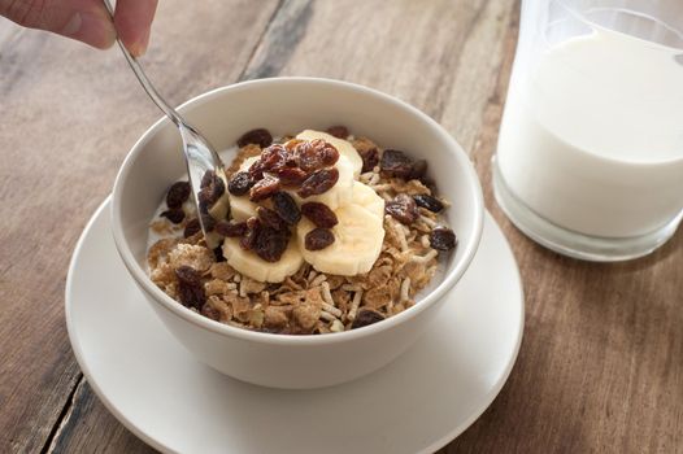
[request] How far do you reckon the banana slice at (347, 243) is from the raisin at (314, 155)? A rough figure will do.
[reply] 4 centimeters
[request] Distance of point (160, 275) from the lens? A rough figure will do.
[reply] 46 centimeters
[request] Tell me how far into the scene the raisin at (314, 155) sits, measured from the camera. A rough figure will do.
[reply] 47 centimeters
[request] Tell me: point (566, 235) or the banana slice at (347, 243), which is nearer the camera?
[reply] the banana slice at (347, 243)
[request] What depth would a depth sensor at the camera report for point (662, 155)? A rough figure will do.
[reply] 52 centimeters
[request] How far is point (320, 183) from where the picture was taken? A rough figure will do.
[reply] 46 centimeters
